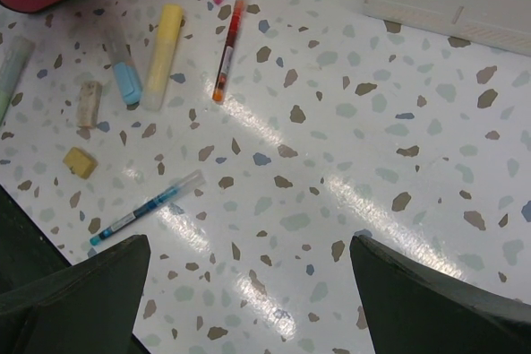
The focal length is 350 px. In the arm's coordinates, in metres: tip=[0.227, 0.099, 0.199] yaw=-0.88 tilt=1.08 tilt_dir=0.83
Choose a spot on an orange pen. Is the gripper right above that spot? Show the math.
Orange pen: at (235, 21)
Going straight down, the gripper lands at: (298, 255)
Offset right in the picture ≈ -0.059 m
Offset up in the picture ≈ 0.245 m
Picture right, in the arm's axes = (cos(yaw), sin(yaw)) = (cos(-0.88), sin(-0.88)) = (0.637, -0.771)
Picture up, in the arm's axes = (-sin(yaw), cos(yaw)) = (0.771, 0.637)
Move = offset right · picture right + offset up · picture up = -0.059 · (0.637, -0.771) + 0.245 · (0.771, 0.637) = (0.151, 0.202) m
Target = tip + move = (0.227, 0.099) + (0.151, 0.202) = (0.378, 0.301) m
Length of the move = √(0.151² + 0.202²) = 0.252 m
Lined up (within 0.02 m)? 0.252 ≥ 0.02, so no
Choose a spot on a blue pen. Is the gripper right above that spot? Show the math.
Blue pen: at (193, 180)
Going straight down, the gripper lands at: (298, 255)
Offset right in the picture ≈ -0.104 m
Offset up in the picture ≈ 0.075 m
Picture right, in the arm's axes = (cos(yaw), sin(yaw)) = (cos(-0.88), sin(-0.88)) = (0.637, -0.771)
Picture up, in the arm's axes = (-sin(yaw), cos(yaw)) = (0.771, 0.637)
Move = offset right · picture right + offset up · picture up = -0.104 · (0.637, -0.771) + 0.075 · (0.771, 0.637) = (-0.008, 0.128) m
Target = tip + move = (0.227, 0.099) + (-0.008, 0.128) = (0.219, 0.227) m
Length of the move = √((-0.008)² + 0.128²) = 0.128 m
Lined up (within 0.02 m)? 0.128 ≥ 0.02, so no
